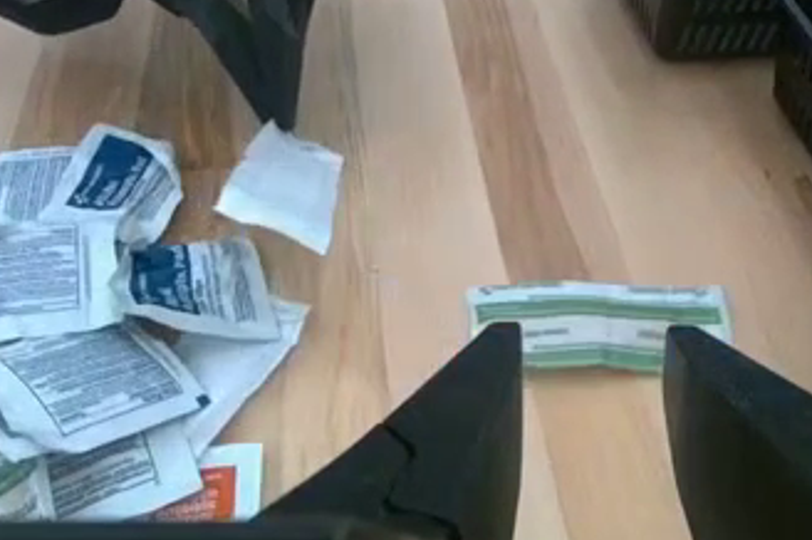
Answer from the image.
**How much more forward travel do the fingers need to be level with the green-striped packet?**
Close to 14.0 cm.

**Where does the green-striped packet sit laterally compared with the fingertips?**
I'd say 1.5 cm to the right.

